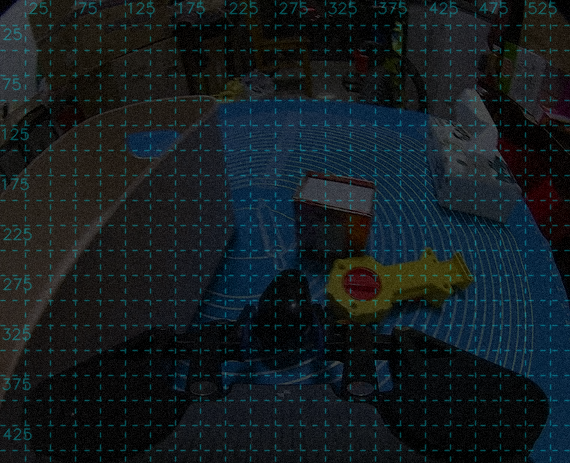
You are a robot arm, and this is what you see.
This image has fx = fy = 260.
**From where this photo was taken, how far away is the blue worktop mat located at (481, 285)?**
Approximately 17.9 cm.

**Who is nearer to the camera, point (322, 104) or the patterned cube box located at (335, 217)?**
It looks like the patterned cube box located at (335, 217) is nearer.

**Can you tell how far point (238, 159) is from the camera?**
It's 32.0 cm away.

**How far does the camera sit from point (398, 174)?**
It's roughly 27.7 cm from the lens.

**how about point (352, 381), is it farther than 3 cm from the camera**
yep

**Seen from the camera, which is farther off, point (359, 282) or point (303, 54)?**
Point (303, 54).

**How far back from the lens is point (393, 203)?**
About 24.7 cm from the camera.

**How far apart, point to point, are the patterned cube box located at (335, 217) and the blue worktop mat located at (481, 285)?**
Just about 14.3 cm.

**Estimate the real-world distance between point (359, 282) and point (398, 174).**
17.4 cm or so.

